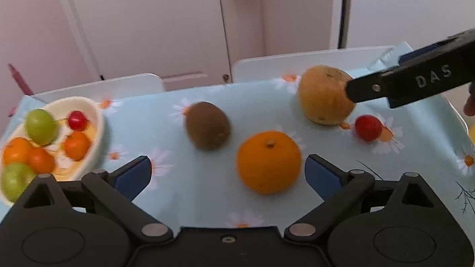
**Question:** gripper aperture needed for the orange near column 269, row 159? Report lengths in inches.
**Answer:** Best guess: 2.3 inches.

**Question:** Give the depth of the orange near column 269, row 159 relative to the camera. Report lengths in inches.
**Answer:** I'd estimate 8.1 inches.

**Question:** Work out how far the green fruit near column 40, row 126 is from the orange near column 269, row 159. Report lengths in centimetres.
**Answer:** It comes to 31.1 centimetres.

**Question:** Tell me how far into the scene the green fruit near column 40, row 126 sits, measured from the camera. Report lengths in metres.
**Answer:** 0.280 metres from the camera.

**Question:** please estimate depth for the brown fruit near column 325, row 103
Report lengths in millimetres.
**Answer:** 250 millimetres or so.

